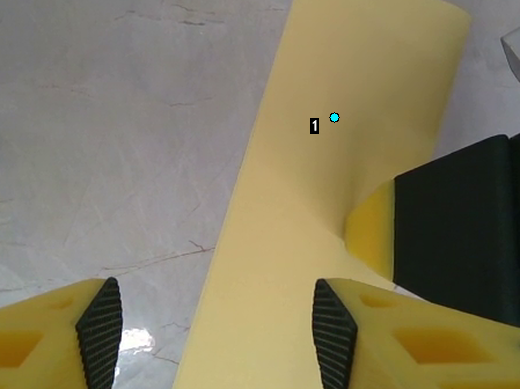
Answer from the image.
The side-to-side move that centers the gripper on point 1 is 0.052 m right.
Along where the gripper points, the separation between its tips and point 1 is 0.110 m.
